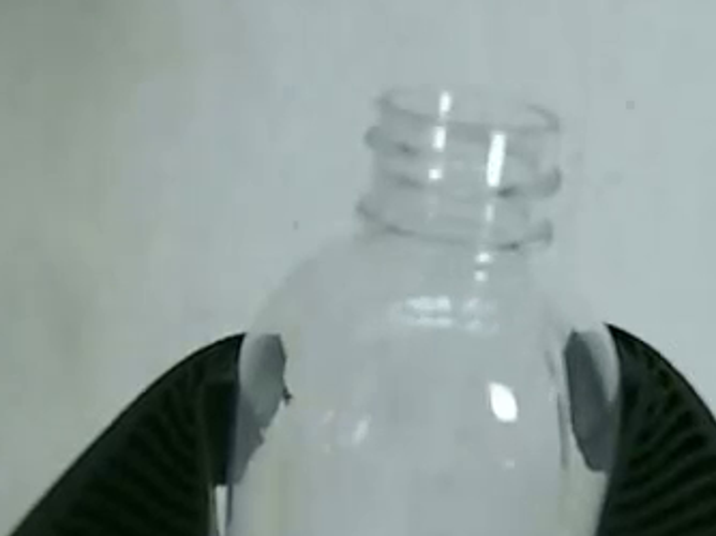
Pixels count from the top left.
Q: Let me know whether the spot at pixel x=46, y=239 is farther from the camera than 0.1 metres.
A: Yes
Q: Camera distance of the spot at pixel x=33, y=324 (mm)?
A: Roughly 228 millimetres from the viewpoint.
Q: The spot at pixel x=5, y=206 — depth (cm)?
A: The spot at pixel x=5, y=206 sits about 22.2 centimetres away.
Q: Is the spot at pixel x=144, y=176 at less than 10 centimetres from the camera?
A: No
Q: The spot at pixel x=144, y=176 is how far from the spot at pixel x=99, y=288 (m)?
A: My estimate is 0.028 metres.
